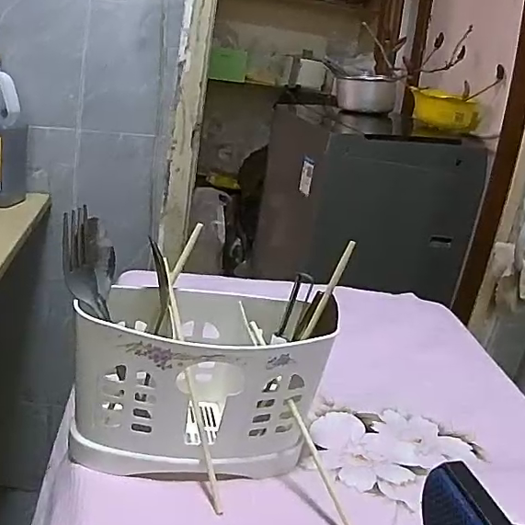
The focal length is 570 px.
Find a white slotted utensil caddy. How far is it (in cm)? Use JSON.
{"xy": [130, 412], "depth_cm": 39.0}
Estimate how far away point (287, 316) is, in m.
0.430
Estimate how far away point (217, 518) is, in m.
0.389
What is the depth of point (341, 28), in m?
2.085
